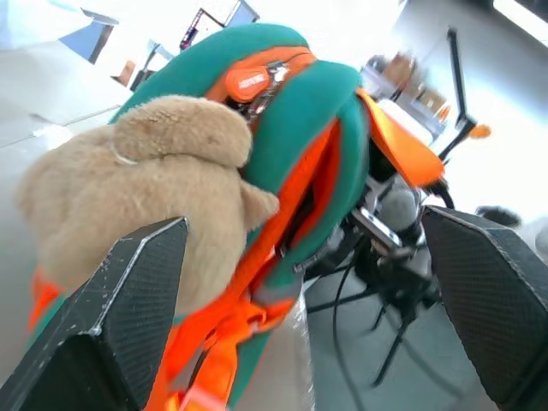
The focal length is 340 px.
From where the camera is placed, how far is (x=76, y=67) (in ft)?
1.997

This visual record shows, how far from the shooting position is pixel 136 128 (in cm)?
10.6

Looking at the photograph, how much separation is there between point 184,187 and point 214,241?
0.020 metres

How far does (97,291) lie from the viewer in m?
0.061

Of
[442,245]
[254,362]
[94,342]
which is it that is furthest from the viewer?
[254,362]

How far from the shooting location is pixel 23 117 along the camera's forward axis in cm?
39.4

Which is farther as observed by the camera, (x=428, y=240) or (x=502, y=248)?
(x=428, y=240)

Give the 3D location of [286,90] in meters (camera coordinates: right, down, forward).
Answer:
(0.006, -0.052, 0.152)

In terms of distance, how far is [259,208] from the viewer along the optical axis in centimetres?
13.3

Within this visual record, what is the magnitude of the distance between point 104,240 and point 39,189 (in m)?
0.031

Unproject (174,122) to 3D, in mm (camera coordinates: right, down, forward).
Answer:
(-32, -27, 108)

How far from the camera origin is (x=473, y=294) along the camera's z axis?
7.6 cm

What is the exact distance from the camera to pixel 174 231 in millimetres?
89

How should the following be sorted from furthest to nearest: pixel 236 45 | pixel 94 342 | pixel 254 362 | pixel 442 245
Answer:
pixel 254 362 → pixel 236 45 → pixel 442 245 → pixel 94 342

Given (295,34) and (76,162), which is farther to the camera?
(295,34)

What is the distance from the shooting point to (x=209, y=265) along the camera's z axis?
0.113 meters

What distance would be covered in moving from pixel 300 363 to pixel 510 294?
33.5 cm

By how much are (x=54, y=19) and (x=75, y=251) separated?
2.008ft

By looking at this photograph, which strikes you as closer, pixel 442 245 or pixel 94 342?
pixel 94 342

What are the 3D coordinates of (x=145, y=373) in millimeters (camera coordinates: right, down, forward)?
(-27, 36, 71)

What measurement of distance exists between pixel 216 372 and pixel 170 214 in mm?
150

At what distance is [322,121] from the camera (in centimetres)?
14.8

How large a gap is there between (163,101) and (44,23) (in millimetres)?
577
